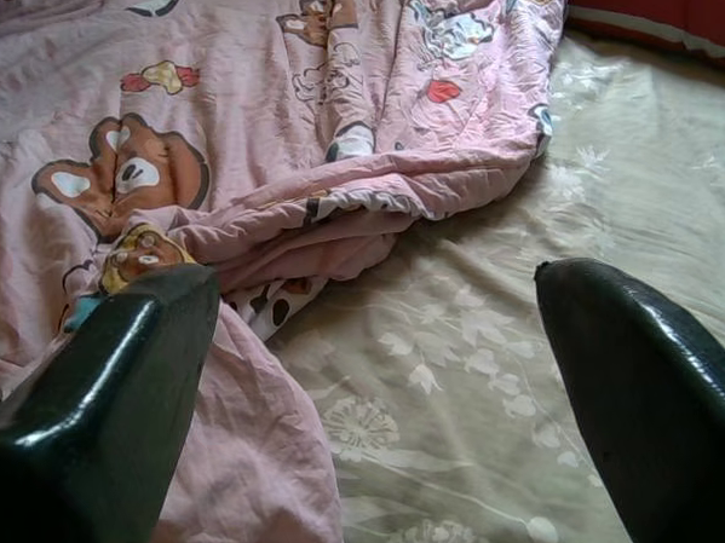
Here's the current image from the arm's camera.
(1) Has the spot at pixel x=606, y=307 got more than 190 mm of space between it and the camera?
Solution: no
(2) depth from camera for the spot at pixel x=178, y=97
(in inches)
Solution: 25.6 in
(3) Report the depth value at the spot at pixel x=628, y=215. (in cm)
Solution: 59.7 cm
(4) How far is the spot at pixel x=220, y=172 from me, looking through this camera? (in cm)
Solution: 56.0 cm
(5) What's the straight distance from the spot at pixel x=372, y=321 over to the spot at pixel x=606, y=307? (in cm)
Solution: 38.4 cm
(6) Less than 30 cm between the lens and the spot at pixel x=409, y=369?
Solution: no
